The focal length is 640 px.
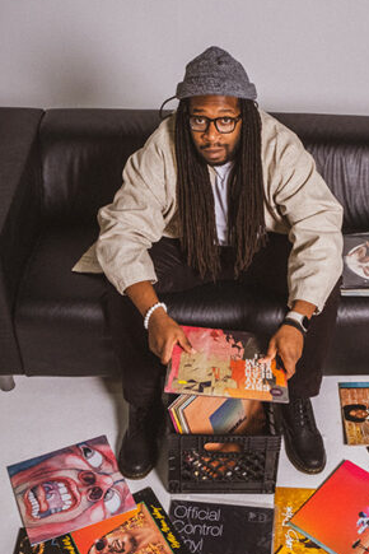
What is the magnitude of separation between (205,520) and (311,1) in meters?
1.64

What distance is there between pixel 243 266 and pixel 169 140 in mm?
387

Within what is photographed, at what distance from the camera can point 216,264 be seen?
1.80 meters

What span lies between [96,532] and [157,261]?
74 cm

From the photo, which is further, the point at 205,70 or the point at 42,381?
the point at 42,381

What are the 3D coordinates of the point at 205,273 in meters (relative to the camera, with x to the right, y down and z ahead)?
(0.06, -0.01, 1.82)

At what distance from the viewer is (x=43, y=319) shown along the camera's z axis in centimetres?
180

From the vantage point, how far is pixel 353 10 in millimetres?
2167

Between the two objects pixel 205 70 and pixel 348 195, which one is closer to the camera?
pixel 205 70

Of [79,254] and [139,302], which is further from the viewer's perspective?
[79,254]

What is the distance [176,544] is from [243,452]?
0.94 feet

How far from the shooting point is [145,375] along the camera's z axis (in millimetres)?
1709

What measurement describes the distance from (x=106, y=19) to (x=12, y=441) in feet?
4.52

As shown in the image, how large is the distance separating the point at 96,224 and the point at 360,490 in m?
1.17

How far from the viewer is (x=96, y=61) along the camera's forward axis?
7.59 ft

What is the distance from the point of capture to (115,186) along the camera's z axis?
2.11m

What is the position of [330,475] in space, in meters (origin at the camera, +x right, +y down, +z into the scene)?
(0.40, 0.55, 1.70)

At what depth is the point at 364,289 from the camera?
182 centimetres

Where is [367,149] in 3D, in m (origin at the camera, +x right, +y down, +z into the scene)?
(0.58, -0.40, 2.07)

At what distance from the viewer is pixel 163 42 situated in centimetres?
226

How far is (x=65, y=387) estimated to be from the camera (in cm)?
201
